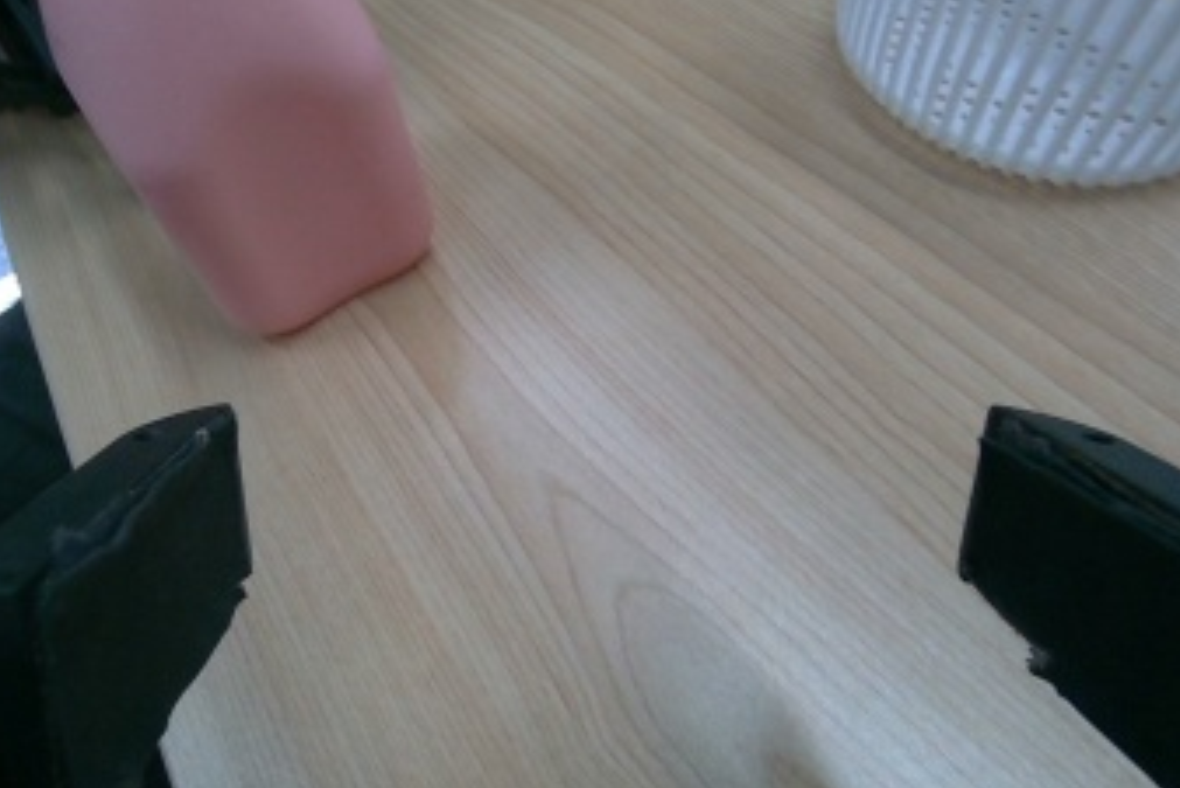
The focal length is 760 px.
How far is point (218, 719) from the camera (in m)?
0.161
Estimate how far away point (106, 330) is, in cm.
23.0
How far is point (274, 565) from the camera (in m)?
0.179
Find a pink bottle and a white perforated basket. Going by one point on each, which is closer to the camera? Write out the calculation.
Pink bottle: at (222, 64), depth ≈ 15.4 cm
White perforated basket: at (1083, 75), depth ≈ 18.1 cm
Comparison: 15.4 < 18.1
Closer to the camera: pink bottle
